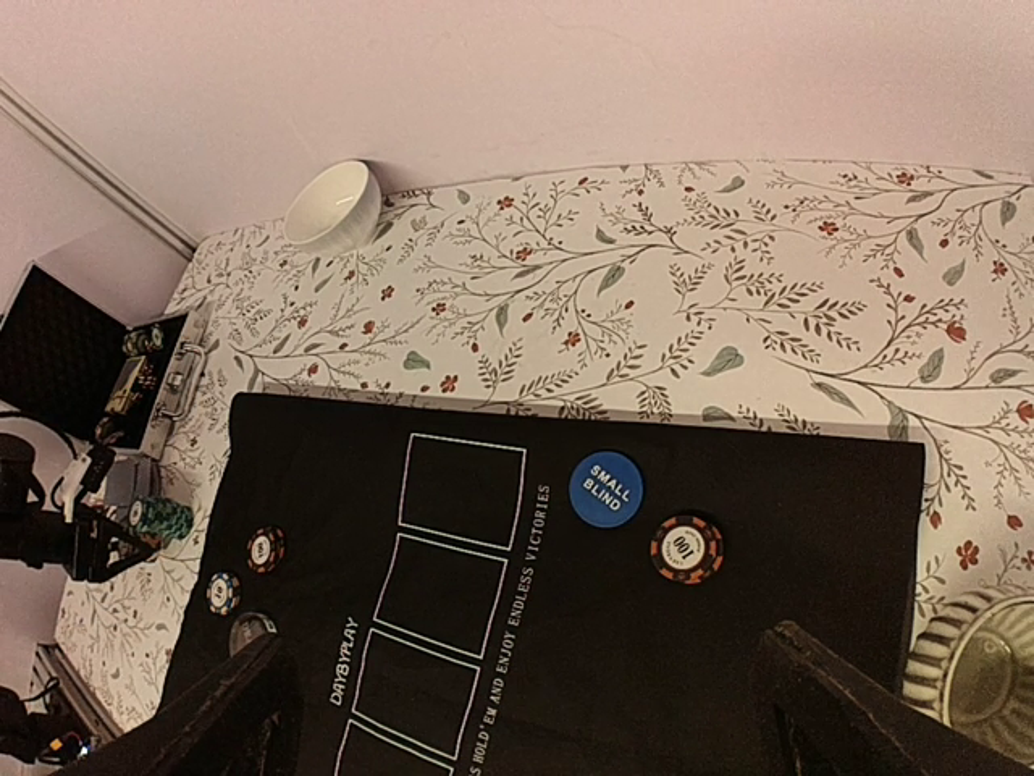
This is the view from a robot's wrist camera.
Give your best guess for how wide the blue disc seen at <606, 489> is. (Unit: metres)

approximately 0.05 m

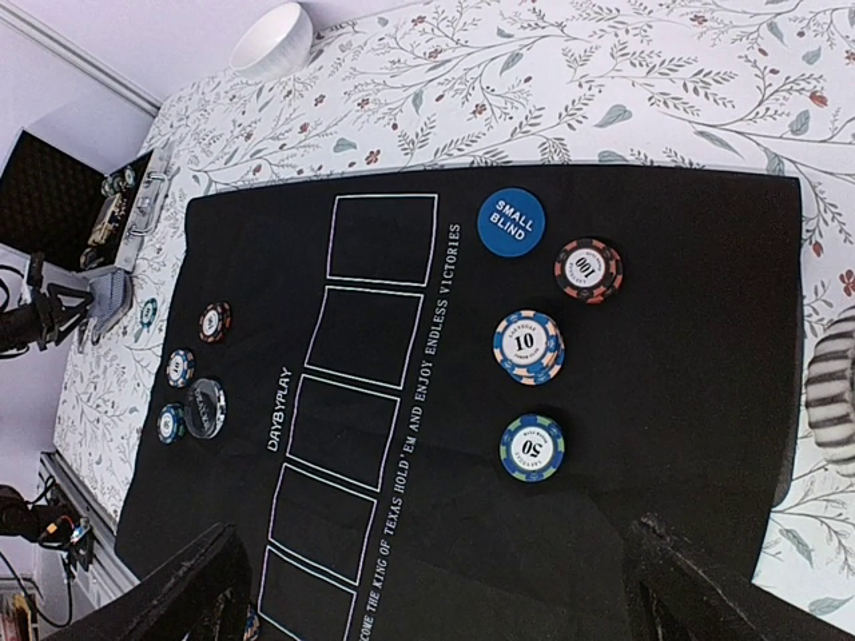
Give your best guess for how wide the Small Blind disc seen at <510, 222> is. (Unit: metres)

approximately 0.05 m

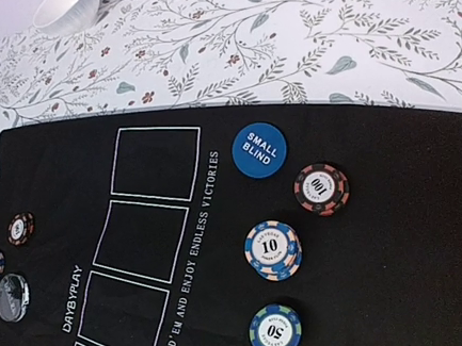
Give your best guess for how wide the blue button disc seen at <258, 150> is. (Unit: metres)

approximately 0.05 m

